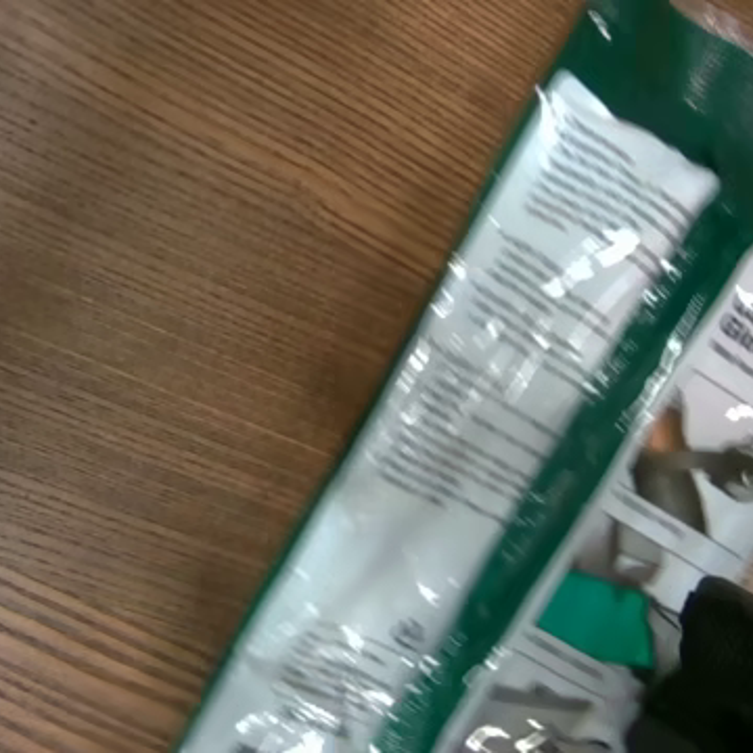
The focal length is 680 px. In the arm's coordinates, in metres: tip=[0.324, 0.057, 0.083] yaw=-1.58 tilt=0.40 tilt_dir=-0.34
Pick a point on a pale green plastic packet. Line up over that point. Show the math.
Pale green plastic packet: at (685, 268)
Spot straight below the gripper: (286, 470)
Gap right in the picture ≈ 0.109 m
Gap up in the picture ≈ 0.058 m
Picture right, in the arm's axes = (cos(yaw), sin(yaw)) = (cos(-1.58), sin(-1.58)) = (-0.009, -1.000)
Picture up, in the arm's axes = (-sin(yaw), cos(yaw)) = (1.000, -0.009)
Move = gap right × picture right + gap up × picture up = 0.109 × (-0.009, -1.000) + 0.058 × (1.000, -0.009) = (0.057, -0.110) m
Goal = tip + move = (0.324, 0.057) + (0.057, -0.110) = (0.381, -0.053) m
Distance to move = √(0.057² + (-0.110)²) = 0.124 m
Lined up already (within 0.02 m)? 0.124 ≥ 0.02, so no
